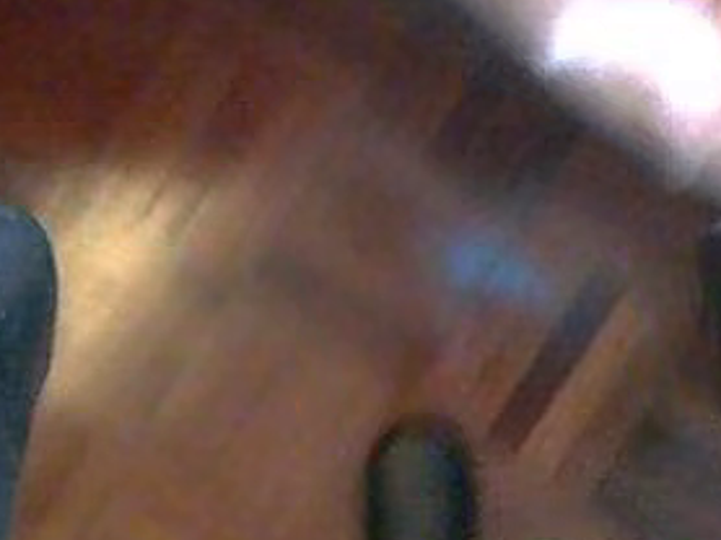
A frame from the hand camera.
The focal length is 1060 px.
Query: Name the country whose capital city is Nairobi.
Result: Nairobi is the capital of Kenya.
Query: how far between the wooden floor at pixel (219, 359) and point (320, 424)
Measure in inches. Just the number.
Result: 2.8
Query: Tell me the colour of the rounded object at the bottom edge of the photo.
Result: It is a dark, greenish black.
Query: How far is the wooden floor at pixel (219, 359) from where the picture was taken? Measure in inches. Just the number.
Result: 24.3
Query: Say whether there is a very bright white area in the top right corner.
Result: Yes, there is.
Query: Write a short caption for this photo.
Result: Blurry view of a brown wood-like surface
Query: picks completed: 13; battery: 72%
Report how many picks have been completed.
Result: 13 picks have been completed.
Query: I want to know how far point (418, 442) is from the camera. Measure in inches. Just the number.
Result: 24.2
